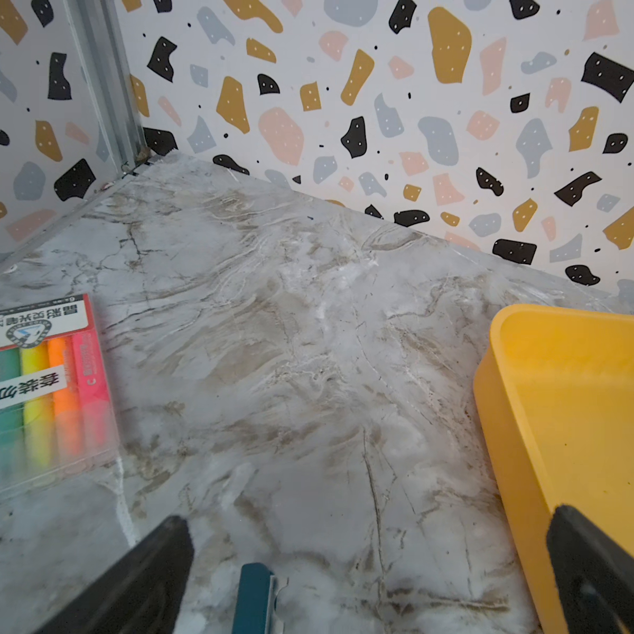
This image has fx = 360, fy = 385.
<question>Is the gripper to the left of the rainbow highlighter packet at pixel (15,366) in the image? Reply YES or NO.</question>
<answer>NO.</answer>
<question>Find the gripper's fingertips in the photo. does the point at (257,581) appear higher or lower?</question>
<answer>The point at (257,581) is lower in the photo.</answer>
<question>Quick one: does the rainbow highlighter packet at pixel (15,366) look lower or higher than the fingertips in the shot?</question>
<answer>In the shot, the rainbow highlighter packet at pixel (15,366) appears higher than the fingertips.</answer>
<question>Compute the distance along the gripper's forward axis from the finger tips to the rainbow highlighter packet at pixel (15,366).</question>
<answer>I'd say 13.4 cm.</answer>
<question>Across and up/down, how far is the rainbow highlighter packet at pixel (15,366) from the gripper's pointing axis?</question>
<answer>It's 22.6 cm left and 3.6 cm down.</answer>
